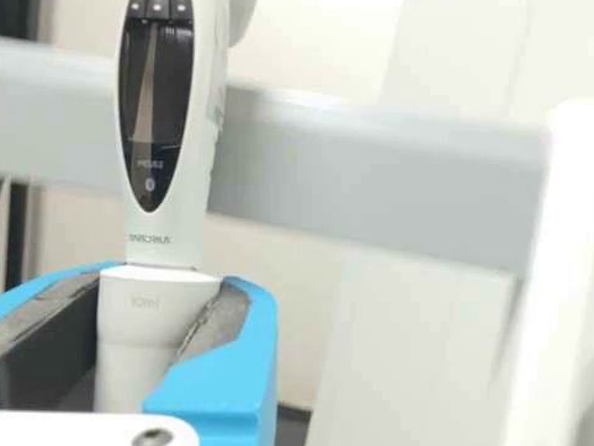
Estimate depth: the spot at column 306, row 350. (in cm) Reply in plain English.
The camera depth at the spot at column 306, row 350 is 91.4 centimetres.

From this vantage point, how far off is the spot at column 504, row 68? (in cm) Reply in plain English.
From the viewpoint of this photo, the spot at column 504, row 68 is 30.7 centimetres away.

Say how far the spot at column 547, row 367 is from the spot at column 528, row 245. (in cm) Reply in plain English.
A straight line from the spot at column 547, row 367 to the spot at column 528, row 245 would be 4.0 centimetres long.

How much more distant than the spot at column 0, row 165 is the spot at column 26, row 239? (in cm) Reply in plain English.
The distance from the camera to the spot at column 26, row 239 exceeds that to the spot at column 0, row 165 by 81.2 centimetres.

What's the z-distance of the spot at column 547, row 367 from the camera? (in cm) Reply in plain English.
The spot at column 547, row 367 lies at roughly 16.7 centimetres from the camera.

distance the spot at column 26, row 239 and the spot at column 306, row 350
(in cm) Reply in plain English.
The 3D distance between the spot at column 26, row 239 and the spot at column 306, row 350 comes to 56.0 centimetres.

